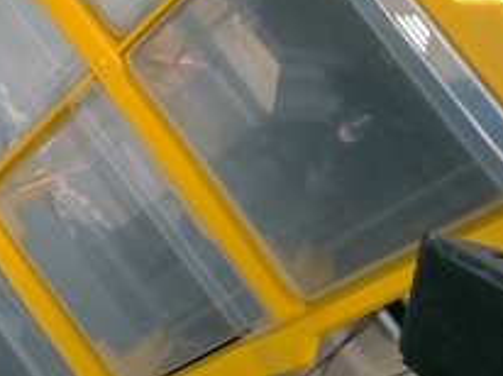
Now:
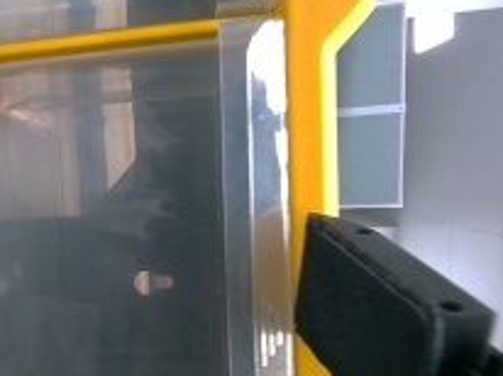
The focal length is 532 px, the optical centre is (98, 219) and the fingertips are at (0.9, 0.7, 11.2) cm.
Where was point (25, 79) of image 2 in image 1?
[165, 33]
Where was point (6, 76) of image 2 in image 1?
[155, 36]
